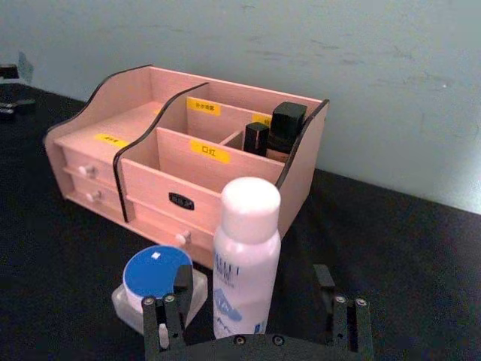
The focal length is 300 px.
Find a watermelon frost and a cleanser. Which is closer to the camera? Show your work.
Watermelon frost: pixel (154, 280), depth ≈ 22.6 cm
Cleanser: pixel (244, 256), depth ≈ 17.4 cm
Compare the depths: 17.4 < 22.6
Closer to the camera: cleanser
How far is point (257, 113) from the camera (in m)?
0.335
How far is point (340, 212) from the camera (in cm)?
38.7
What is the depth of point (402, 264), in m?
0.318
